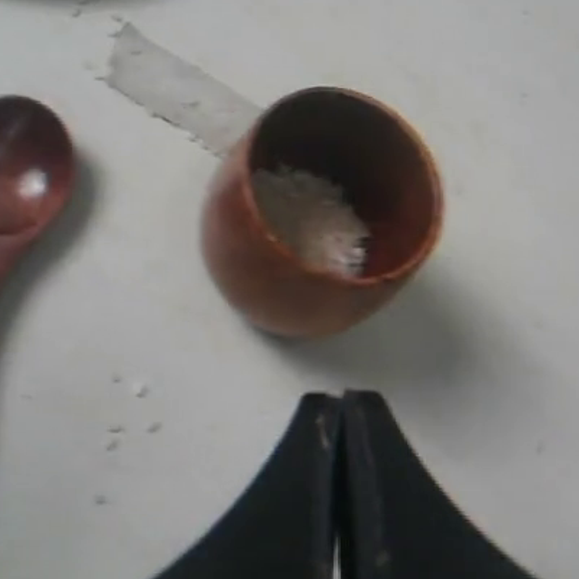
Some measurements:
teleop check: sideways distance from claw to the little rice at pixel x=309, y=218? 0.012 m left, approximately.
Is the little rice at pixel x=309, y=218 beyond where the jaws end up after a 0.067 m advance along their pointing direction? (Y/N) Y
